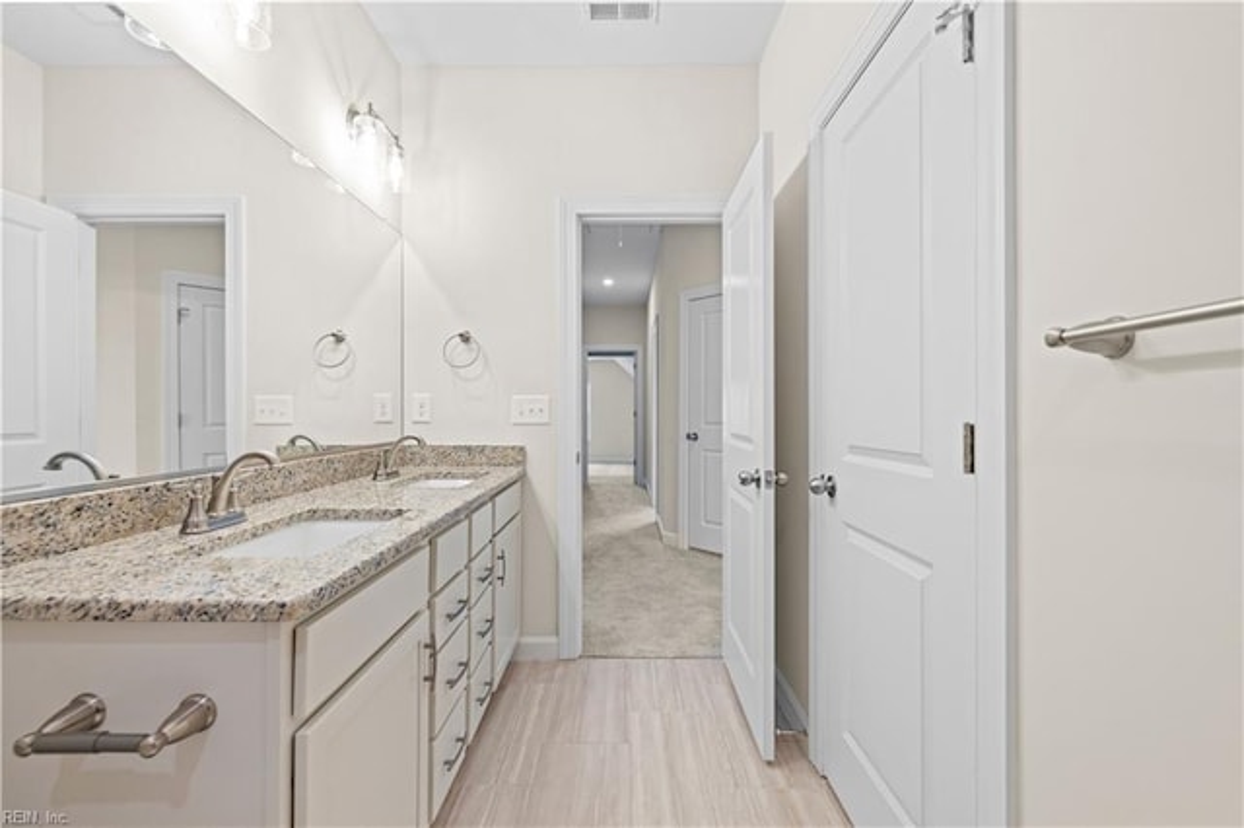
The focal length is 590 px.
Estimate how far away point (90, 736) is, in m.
0.78
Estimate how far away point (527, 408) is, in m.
2.66
